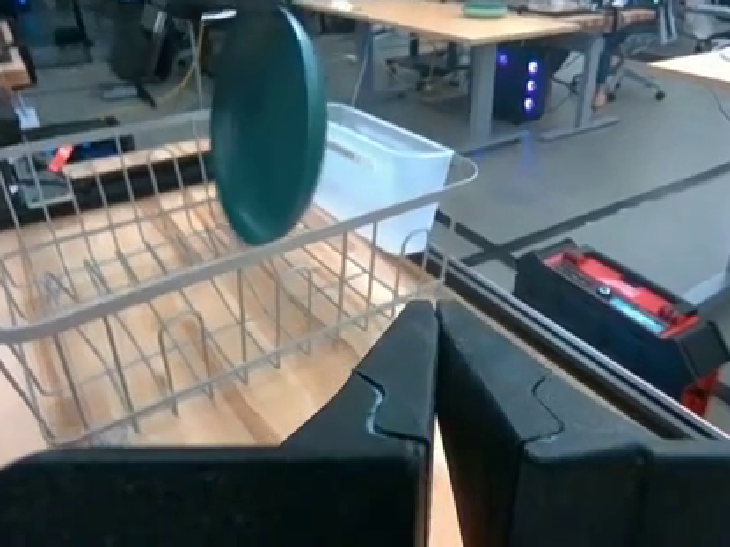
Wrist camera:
Prompt: Would you say the claw sits to the right of the white bin at (387, 166)? Write 1 for yes and 0 for no.
Response: 1

Prompt: Does the gripper move away from the green plate at (270, 101) when it travels right? Write 1 for yes and 0 for no.
Response: 1

